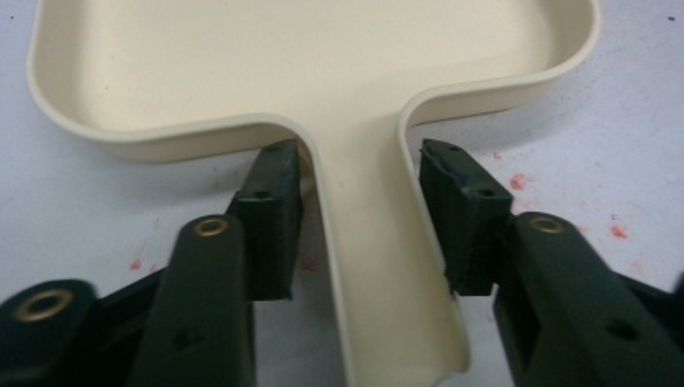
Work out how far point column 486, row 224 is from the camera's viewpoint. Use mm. 77 millimeters.
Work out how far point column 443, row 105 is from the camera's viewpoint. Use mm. 100 millimeters.
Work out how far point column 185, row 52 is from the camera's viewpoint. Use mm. 128 millimeters.
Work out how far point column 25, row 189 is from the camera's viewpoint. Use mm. 108 millimeters.
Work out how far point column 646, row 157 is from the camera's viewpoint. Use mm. 118 millimeters.
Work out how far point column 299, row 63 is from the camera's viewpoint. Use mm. 127 millimeters.
